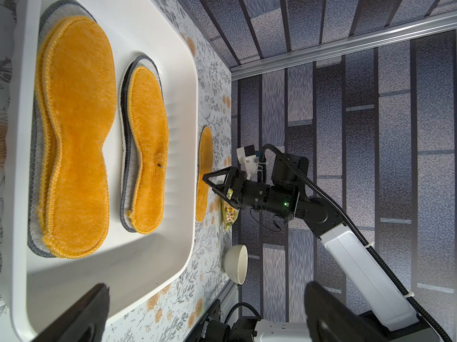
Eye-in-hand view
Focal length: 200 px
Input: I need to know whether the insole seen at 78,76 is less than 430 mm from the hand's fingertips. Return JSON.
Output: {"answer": true}
